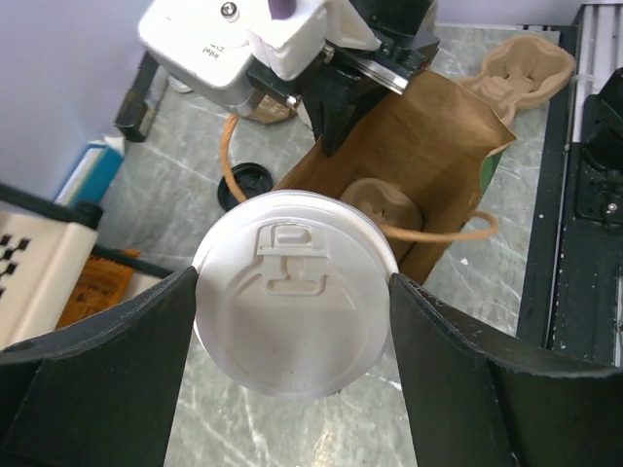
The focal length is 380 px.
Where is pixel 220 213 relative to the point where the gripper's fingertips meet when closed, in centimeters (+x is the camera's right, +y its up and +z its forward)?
(-13.6, 5.3, 45.4)

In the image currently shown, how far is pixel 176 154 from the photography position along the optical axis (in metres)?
0.673

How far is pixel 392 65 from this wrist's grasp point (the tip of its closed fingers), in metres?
0.098

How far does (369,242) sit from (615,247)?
1.561ft

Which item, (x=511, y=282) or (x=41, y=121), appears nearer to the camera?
(x=511, y=282)

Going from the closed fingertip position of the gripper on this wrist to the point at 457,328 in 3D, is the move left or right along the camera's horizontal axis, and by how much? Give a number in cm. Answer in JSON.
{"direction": "right", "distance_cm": 4.1}

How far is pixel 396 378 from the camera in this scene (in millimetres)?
457

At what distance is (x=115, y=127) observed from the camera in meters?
0.712

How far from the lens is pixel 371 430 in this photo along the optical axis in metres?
0.441

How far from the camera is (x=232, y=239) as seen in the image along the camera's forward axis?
0.455 feet

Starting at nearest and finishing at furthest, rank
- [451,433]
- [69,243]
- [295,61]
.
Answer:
[451,433]
[295,61]
[69,243]

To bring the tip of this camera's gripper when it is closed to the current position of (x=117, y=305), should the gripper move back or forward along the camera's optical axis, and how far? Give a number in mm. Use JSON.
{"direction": "back", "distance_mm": 45}

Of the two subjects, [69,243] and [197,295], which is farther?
[69,243]

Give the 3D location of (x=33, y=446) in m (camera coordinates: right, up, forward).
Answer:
(-0.046, -0.035, 0.063)

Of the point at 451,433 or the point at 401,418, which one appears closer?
the point at 451,433

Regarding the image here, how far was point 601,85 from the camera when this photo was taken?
1.821ft

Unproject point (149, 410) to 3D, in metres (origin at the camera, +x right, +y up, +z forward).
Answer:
(-0.043, -0.047, 0.102)

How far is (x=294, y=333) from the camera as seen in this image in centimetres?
14.8

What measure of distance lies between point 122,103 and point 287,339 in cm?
68.9

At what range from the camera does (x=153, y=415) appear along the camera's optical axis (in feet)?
0.342

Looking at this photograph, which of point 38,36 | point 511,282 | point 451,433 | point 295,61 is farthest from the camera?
point 38,36

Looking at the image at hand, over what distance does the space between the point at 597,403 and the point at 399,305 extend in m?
0.085

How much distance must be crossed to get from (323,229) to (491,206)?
451mm

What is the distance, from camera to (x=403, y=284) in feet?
0.424

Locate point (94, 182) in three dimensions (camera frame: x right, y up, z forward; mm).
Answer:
(-371, 92, 652)

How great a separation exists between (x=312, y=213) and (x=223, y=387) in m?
0.428

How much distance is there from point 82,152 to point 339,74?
663 millimetres
